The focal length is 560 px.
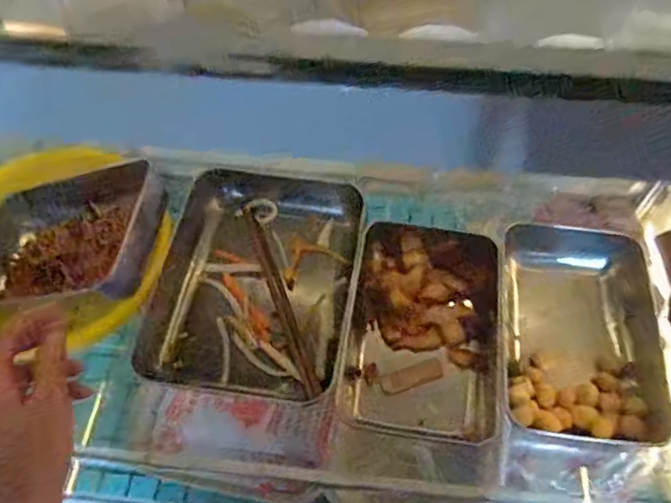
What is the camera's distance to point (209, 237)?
0.624 m

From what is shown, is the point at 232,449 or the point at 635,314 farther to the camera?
the point at 232,449

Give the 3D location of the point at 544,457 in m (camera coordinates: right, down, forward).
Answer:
(0.272, 0.268, 0.714)

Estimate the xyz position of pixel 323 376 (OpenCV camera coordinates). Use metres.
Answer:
(-0.011, 0.122, 0.540)

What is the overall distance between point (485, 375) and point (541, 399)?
2.17 inches

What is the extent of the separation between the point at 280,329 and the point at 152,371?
132mm

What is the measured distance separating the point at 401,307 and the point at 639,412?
0.237 meters

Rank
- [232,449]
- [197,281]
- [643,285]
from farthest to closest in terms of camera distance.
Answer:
[232,449]
[197,281]
[643,285]

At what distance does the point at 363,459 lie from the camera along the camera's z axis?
2.300 feet

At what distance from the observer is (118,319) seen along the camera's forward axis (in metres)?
0.554

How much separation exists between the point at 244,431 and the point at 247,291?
0.277 m

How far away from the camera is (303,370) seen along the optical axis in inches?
21.55

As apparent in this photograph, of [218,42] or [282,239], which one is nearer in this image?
[218,42]

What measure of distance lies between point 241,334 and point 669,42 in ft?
2.808

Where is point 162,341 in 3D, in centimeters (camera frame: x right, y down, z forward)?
(-17.6, 9.2, 57.2)

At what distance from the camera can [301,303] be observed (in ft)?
1.951

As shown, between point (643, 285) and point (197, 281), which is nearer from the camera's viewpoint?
point (643, 285)

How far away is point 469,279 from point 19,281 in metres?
0.475

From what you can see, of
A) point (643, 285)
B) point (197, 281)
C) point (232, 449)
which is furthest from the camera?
point (232, 449)

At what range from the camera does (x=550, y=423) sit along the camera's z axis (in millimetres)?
499

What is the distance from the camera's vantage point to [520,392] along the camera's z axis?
0.509m

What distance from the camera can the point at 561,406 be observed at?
0.520m

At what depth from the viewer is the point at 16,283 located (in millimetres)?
591
